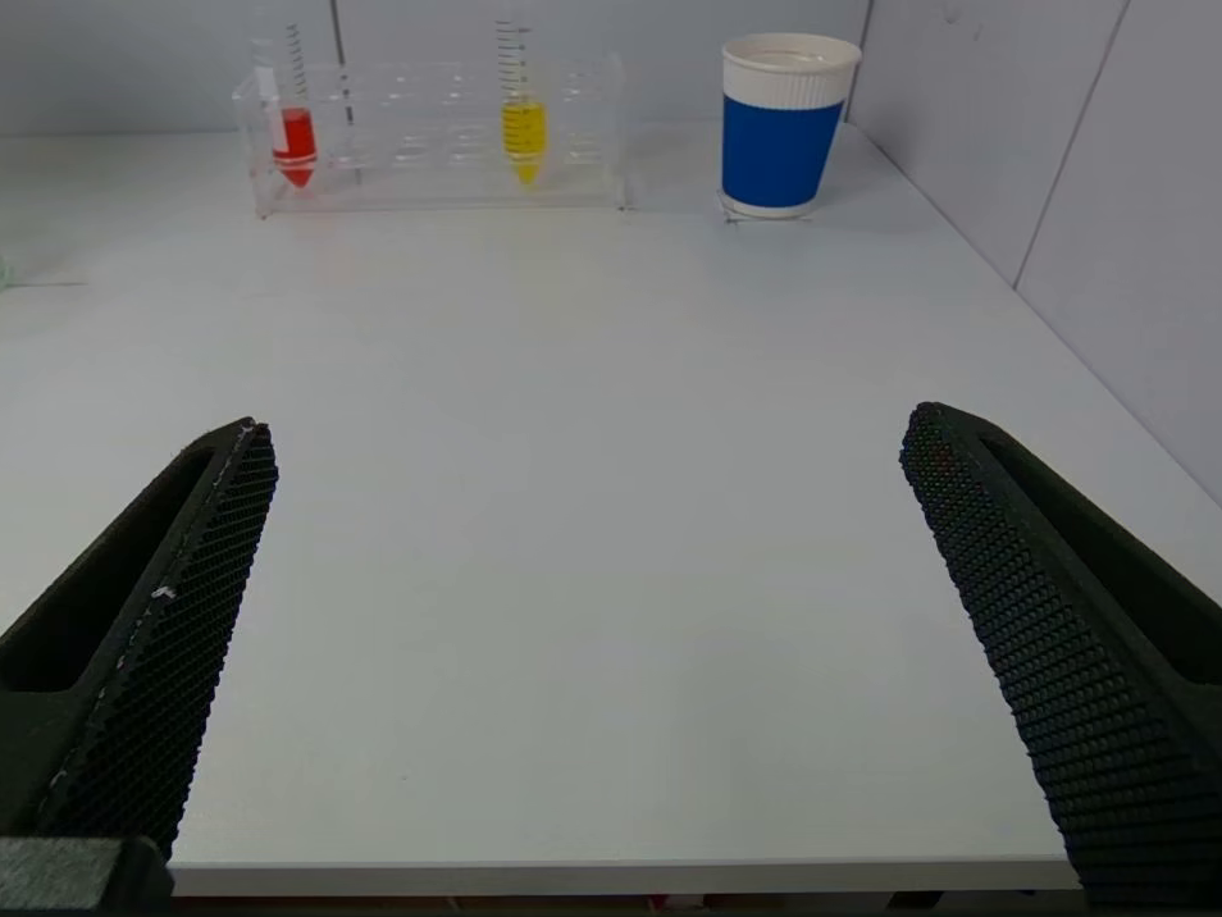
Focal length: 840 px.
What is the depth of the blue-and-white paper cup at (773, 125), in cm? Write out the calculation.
Actual span ≈ 6.3 cm
Edge pixels: (724, 125), (837, 126)
Span in pixels = √((837 - 724)² + (126 - 125)²) = 113 px
Depth = focal length · actual span / span in pixels = 840 · 6.3 / 113 = 46.8 cm
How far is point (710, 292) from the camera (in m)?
0.443
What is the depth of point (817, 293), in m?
0.440
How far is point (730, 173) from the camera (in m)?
0.510
